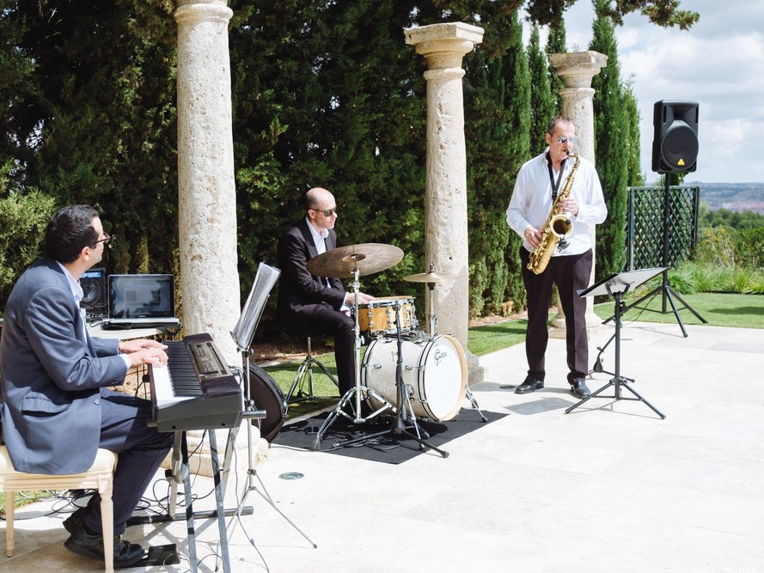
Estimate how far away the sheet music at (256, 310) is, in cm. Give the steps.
Opposite edges: (271, 266), (237, 347)
Physical size ≈ 40.6 cm
Size in the image = sqrt((271 - 237)^2 + (347 - 266)^2) = 88 px
Focal length ≈ 850 px
Depth = focal length * physical size / size in the image = 850 * 40.6 / 88 = 392.2 cm
